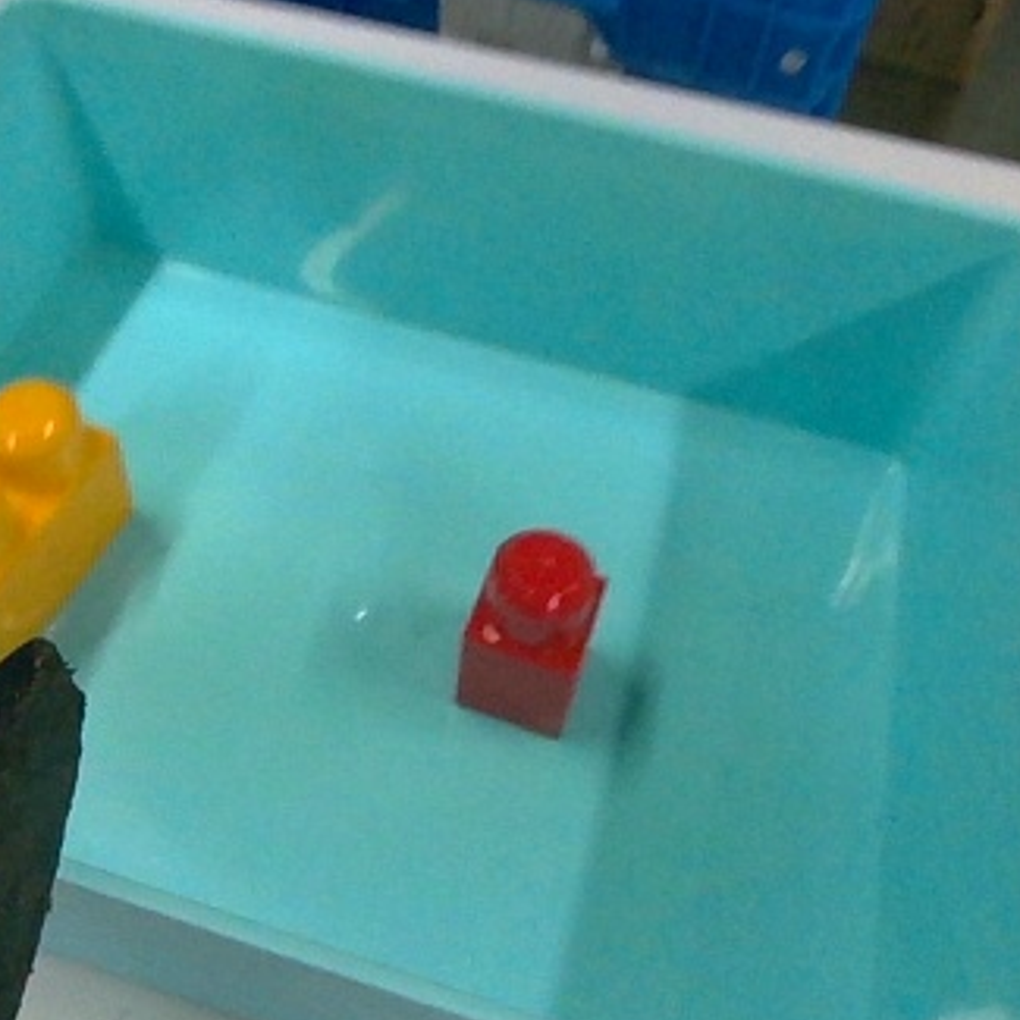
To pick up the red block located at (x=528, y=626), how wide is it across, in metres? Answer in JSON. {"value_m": 0.030}
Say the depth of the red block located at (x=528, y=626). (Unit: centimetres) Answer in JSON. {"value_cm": 30.6}
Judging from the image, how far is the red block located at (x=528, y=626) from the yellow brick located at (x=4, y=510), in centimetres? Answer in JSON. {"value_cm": 13.1}
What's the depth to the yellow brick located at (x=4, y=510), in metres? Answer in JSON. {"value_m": 0.308}
